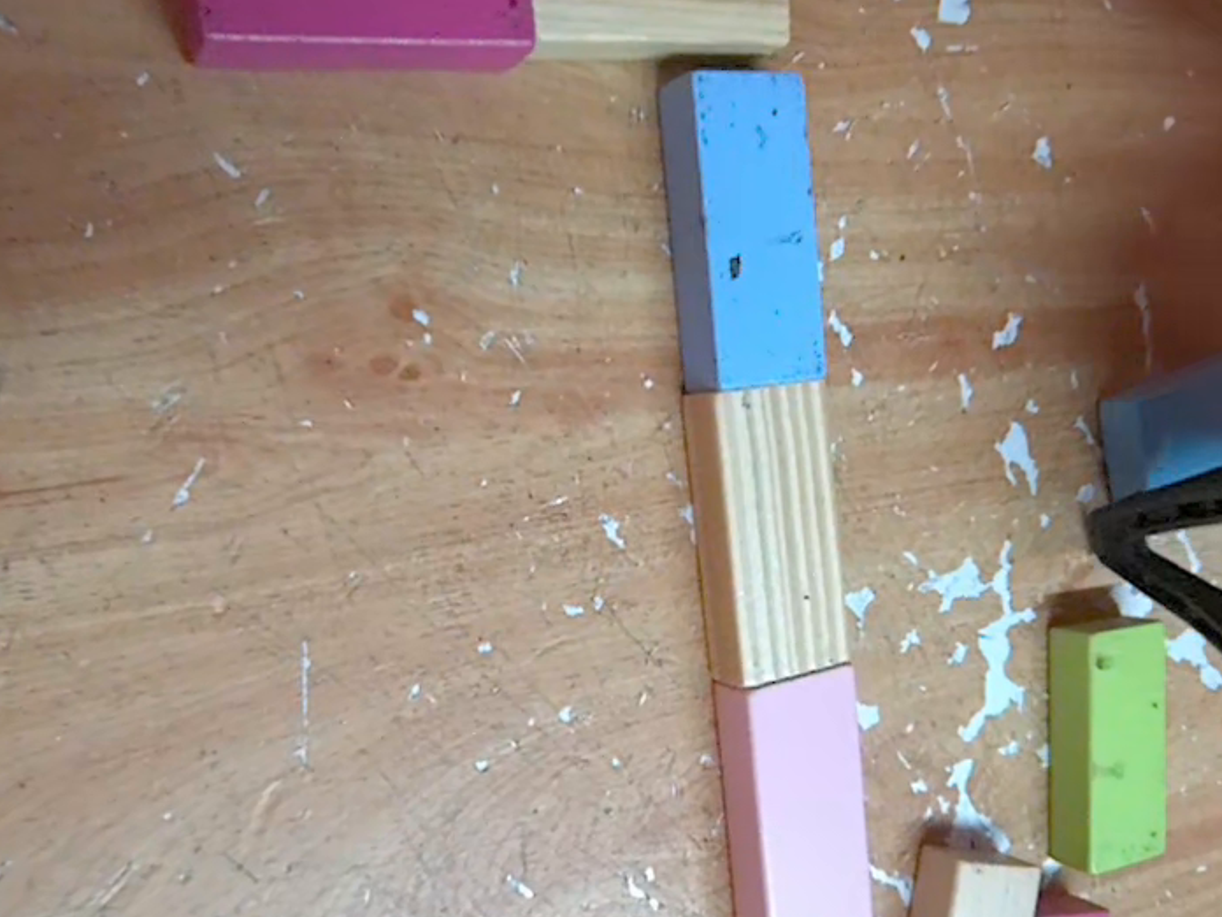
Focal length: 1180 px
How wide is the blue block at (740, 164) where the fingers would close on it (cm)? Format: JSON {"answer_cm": 3.1}
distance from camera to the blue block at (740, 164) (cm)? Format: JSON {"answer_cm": 24.4}
